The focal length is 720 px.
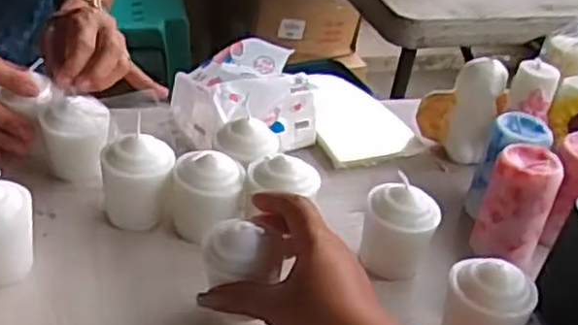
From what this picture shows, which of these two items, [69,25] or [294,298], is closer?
[294,298]

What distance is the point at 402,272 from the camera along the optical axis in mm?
571

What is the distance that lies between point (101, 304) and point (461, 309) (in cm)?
25.2

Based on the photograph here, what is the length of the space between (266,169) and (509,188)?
19.6cm

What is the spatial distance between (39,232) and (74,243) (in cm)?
3.0

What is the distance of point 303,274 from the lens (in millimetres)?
430

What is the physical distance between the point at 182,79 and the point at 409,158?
0.241 meters

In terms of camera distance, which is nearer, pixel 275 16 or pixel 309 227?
pixel 309 227

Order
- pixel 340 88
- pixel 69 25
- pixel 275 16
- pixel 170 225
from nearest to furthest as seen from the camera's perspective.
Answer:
pixel 170 225 < pixel 69 25 < pixel 340 88 < pixel 275 16

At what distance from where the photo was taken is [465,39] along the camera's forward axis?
3.597 feet

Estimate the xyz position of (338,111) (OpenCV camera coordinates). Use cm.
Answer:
(5.1, -5.4, 75.1)

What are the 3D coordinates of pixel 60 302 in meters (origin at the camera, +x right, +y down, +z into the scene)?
(-0.162, 0.099, 0.500)

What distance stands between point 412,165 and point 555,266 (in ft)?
0.723

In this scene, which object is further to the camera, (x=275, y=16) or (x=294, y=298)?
(x=275, y=16)

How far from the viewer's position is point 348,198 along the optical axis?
655 millimetres

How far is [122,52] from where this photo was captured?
646 millimetres

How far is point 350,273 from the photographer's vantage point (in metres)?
0.431

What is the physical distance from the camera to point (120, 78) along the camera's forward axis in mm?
645

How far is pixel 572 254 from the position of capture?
50.5 cm

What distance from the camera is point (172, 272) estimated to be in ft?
1.768

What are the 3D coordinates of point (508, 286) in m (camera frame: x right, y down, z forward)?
(0.145, 0.082, 0.481)

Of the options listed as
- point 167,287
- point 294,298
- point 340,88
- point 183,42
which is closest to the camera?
point 294,298

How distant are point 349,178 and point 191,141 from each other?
0.152 meters
